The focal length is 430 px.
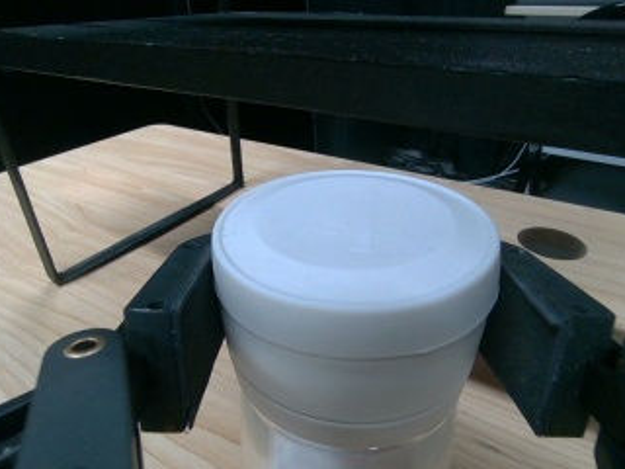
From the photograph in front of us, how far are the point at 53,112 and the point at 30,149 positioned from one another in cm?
11.1

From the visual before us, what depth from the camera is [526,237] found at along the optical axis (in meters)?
0.252

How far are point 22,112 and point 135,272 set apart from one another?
1.043 m

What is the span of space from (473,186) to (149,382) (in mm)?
293

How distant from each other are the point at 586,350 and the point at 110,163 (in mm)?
372

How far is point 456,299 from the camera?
0.220 ft

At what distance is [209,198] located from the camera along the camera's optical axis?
0.294m

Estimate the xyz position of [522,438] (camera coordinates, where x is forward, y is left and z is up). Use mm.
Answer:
(141, -70, -68)

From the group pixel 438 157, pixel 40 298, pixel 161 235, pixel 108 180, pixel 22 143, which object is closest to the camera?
pixel 40 298

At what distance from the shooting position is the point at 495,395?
6.14 inches

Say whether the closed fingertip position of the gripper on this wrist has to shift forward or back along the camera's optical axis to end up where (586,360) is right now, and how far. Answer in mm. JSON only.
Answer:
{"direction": "back", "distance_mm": 45}

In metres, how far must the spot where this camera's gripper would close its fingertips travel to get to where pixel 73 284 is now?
0.166

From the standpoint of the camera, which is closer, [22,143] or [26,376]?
[26,376]

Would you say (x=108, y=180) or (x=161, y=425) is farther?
(x=108, y=180)

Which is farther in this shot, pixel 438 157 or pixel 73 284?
pixel 438 157

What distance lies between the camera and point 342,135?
158.9 cm

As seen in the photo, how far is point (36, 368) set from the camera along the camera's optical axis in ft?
0.545

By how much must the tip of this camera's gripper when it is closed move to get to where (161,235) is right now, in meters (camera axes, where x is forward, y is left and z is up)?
(0.146, 0.101, 0.006)

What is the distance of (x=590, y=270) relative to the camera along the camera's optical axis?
0.735ft

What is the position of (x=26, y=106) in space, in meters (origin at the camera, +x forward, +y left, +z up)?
(1.013, 0.691, 0.309)

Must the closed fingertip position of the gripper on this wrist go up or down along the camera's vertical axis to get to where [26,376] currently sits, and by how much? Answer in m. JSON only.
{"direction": "down", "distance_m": 0.049}

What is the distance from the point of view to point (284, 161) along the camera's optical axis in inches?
14.26

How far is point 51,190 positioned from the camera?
1.032 ft

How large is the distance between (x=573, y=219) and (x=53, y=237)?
32.4 centimetres

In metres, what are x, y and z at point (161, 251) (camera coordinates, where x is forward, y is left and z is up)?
(0.241, 0.086, -0.009)

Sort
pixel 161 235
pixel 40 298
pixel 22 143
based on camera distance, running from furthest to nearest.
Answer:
pixel 22 143 → pixel 161 235 → pixel 40 298

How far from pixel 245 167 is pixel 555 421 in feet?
1.017
